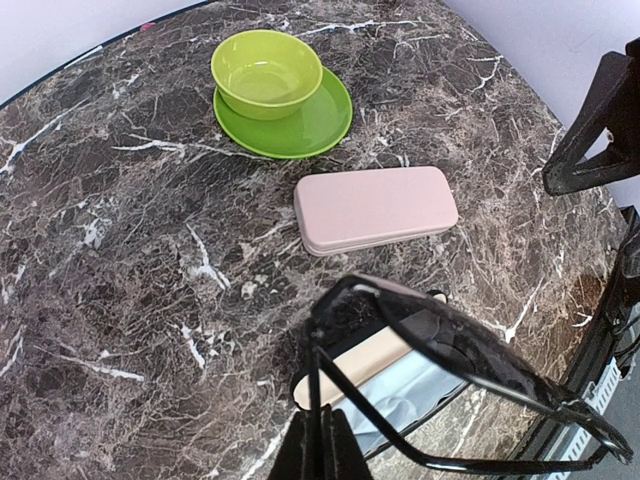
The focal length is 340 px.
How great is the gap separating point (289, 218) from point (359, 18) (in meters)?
0.357

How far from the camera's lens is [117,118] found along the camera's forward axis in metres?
0.319

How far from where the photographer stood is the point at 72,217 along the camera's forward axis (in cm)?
27.9

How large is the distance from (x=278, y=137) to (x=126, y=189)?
16.3 centimetres

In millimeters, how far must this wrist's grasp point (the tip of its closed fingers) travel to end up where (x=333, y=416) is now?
12

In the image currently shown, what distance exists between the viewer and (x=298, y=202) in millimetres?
303

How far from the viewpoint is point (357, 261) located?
0.326 meters

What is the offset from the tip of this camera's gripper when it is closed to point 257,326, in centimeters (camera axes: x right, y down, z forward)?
(-4.9, 2.0, 19.6)

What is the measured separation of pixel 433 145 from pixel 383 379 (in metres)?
0.279

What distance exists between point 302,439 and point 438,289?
0.293 meters

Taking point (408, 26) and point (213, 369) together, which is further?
point (408, 26)

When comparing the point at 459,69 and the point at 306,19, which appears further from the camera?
the point at 459,69

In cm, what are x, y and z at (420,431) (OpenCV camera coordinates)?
(10.5, 18.4, 28.6)

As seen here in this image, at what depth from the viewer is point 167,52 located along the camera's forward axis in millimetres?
360

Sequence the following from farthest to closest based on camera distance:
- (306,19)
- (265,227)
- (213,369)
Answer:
(306,19)
(265,227)
(213,369)

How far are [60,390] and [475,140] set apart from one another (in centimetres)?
55.4

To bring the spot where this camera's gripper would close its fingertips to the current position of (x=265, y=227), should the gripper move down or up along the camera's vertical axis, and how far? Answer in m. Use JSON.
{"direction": "up", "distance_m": 0.067}

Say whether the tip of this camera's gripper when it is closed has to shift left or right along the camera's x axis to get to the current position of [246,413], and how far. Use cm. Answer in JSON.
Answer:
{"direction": "left", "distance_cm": 5.8}

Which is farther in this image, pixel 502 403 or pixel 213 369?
pixel 502 403

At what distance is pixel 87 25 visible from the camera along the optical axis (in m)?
0.323

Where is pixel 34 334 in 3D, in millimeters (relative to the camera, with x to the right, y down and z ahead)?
(-257, 87, 239)

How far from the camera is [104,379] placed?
0.803ft

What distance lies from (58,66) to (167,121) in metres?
0.211

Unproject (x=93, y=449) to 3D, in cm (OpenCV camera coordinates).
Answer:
(-19.2, 18.4, 22.2)

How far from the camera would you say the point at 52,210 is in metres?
0.276

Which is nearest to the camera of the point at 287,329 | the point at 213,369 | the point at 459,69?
the point at 213,369

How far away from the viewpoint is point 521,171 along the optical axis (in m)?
0.421
